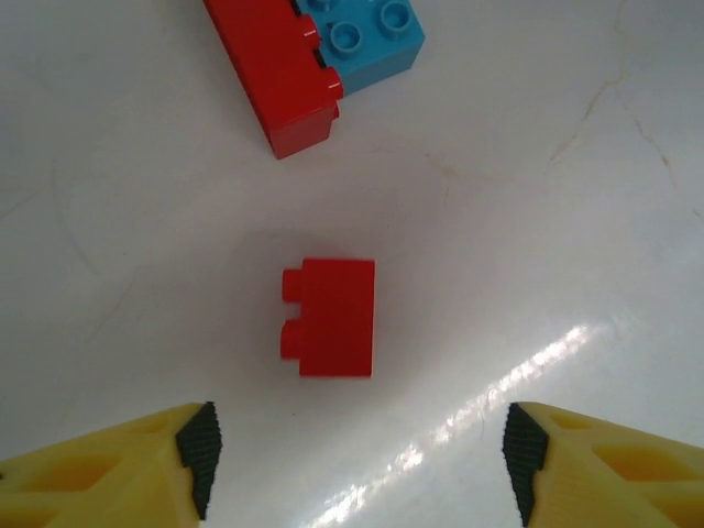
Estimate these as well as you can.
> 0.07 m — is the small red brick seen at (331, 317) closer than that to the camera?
Nope.
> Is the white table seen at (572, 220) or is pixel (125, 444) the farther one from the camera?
white table seen at (572, 220)
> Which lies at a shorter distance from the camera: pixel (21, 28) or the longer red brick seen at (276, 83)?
longer red brick seen at (276, 83)
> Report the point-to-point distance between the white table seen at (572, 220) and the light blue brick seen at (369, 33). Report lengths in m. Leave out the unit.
0.094
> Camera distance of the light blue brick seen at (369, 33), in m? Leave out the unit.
0.127
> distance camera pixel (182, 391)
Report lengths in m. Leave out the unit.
0.139
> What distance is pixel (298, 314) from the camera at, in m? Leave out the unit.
0.143
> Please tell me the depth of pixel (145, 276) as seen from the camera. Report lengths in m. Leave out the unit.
0.138
